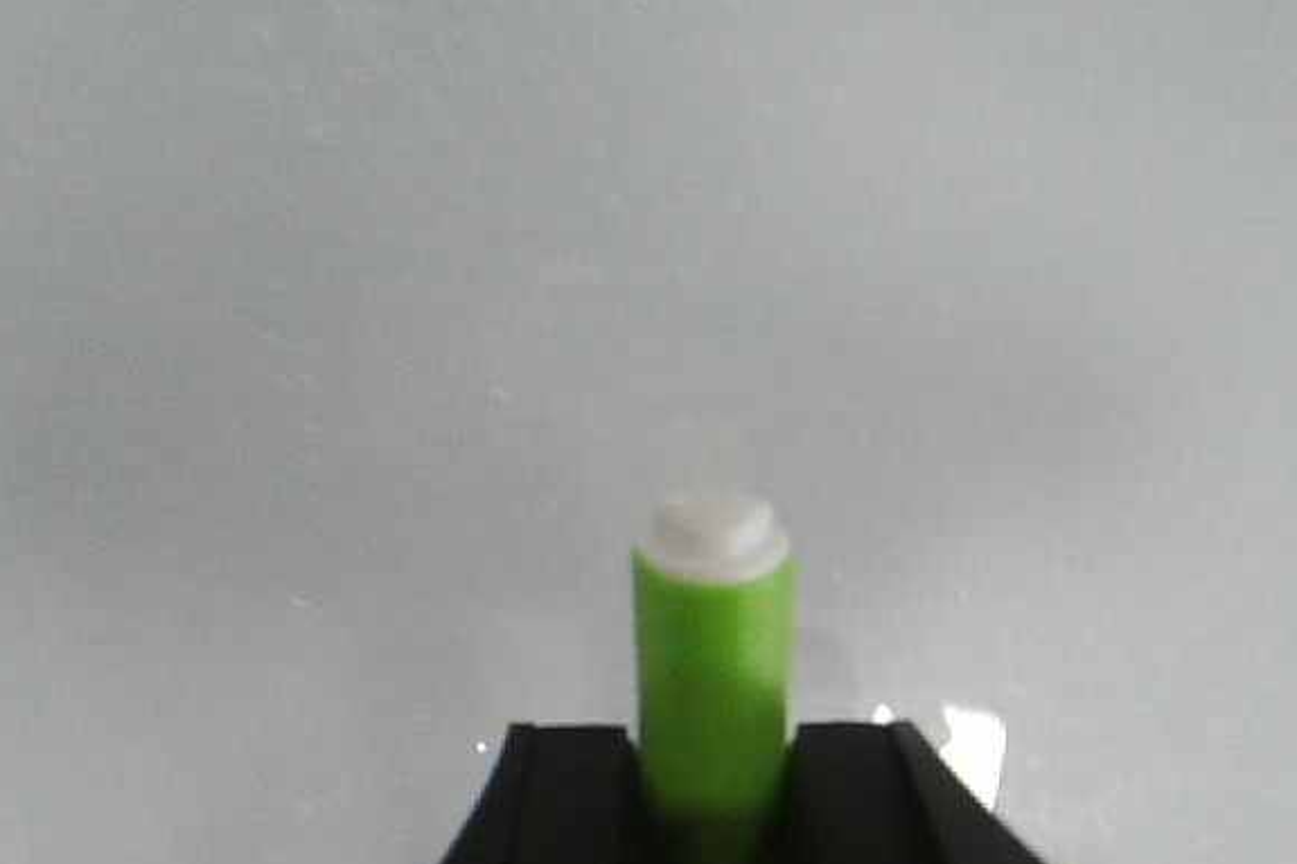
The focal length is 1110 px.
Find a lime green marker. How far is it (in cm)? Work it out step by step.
Pixel: (713, 673)
Opposite edges: (643, 785), (781, 785)
Size in the image = 781 - 643 = 138 px
True size ≈ 1.3 cm
Distance from the camera = focal length · true size / size in the image = 1110 · 1.3 / 138 = 10.5 cm
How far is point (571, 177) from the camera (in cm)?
14.5
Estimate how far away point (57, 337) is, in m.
0.149
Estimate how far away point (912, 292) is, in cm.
14.9
